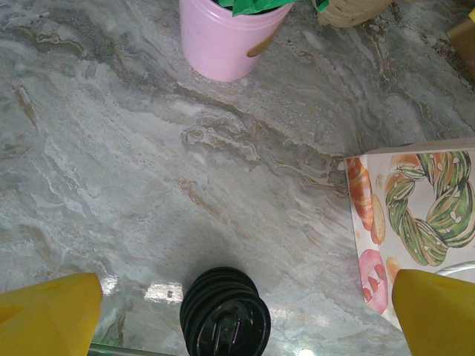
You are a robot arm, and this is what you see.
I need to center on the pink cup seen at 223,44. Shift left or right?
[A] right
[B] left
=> B
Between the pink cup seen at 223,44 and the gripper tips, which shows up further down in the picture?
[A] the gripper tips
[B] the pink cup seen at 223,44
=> A
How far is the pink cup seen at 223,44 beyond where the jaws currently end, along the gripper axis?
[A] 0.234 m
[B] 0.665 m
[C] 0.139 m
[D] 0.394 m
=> A
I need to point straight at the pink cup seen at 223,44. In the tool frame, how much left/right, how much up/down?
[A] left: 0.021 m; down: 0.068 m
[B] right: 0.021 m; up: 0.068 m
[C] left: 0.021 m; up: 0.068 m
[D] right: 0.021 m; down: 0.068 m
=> C
